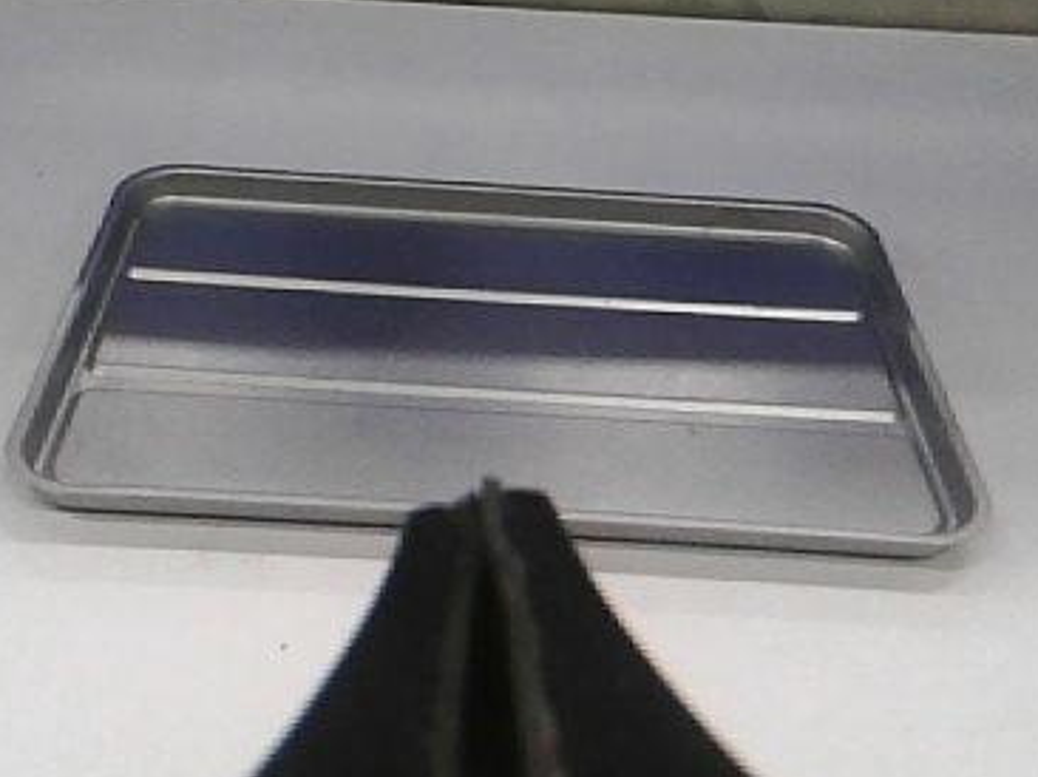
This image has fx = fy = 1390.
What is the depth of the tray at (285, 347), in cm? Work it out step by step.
Physical span: about 23.9 cm
Edge pixels: (58, 334), (939, 386)
Span in the image = sqrt((939 - 58)^2 + (386 - 334)^2) = 883 px
Distance = focal length * physical span / span in the image = 1390 * 23.9 / 883 = 37.6 cm
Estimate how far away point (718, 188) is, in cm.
47.5
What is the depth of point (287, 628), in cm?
31.0
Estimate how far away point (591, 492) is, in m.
0.35
